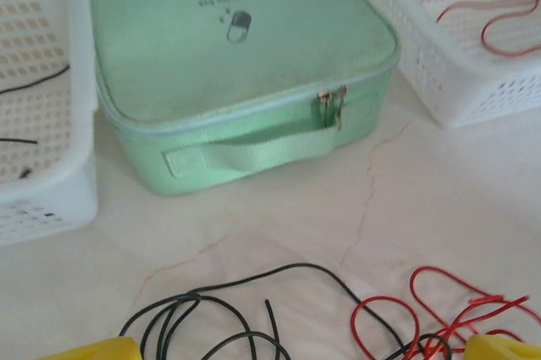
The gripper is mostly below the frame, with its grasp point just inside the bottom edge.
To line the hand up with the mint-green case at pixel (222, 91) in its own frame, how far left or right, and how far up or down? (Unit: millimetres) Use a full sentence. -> In the gripper's frame, pointing the fingers straight at the mint-green case at pixel (222, 91) calls for a shift of 59 millimetres left and 41 millimetres up.
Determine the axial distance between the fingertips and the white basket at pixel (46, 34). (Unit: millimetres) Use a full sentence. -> In the pointing direction, the distance still to close between the jaws and the white basket at pixel (46, 34) is 335 millimetres.
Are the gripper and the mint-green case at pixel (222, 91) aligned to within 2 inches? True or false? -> False
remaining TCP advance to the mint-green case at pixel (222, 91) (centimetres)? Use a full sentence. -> The mint-green case at pixel (222, 91) lies ahead of the gripper tips, along the gripper axis, by 22.2 centimetres.
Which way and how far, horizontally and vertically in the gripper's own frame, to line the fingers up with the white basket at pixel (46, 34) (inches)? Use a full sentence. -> In the gripper's own frame, pointing the fingers straight at the white basket at pixel (46, 34) calls for a shift of 10.0 inches left and 3.3 inches up.
